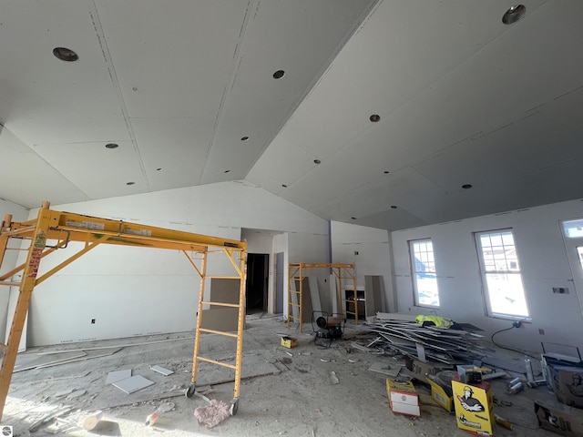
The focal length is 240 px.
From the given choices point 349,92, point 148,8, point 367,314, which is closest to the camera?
point 148,8

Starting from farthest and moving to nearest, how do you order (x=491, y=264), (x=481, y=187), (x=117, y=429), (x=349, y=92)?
1. (x=491, y=264)
2. (x=481, y=187)
3. (x=349, y=92)
4. (x=117, y=429)

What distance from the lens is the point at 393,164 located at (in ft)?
14.7

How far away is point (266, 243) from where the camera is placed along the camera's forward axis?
9125 mm

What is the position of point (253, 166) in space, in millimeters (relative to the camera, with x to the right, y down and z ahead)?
(-1023, -1418, 6426)

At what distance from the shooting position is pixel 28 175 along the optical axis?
12.1ft

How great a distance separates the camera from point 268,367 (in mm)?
3875

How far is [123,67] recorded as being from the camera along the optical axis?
220 cm

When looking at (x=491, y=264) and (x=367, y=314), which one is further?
(x=367, y=314)

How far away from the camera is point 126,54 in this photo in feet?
6.79

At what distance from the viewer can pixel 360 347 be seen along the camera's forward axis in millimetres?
4848

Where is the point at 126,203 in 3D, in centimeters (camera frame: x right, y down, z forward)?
(-412, -37, 591)

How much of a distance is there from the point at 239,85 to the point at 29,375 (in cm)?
514

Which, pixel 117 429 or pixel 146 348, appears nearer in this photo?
pixel 117 429

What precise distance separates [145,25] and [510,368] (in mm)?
6510

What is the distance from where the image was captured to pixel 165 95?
8.94 feet

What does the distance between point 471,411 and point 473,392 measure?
0.61 feet

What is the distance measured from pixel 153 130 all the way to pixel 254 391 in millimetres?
3863

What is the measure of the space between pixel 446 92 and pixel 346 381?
4.10 m

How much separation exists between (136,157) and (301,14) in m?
3.49

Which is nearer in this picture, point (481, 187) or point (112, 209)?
point (481, 187)

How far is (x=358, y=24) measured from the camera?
248cm

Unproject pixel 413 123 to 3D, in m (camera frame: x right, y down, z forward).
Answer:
(1.78, -1.39, 3.48)
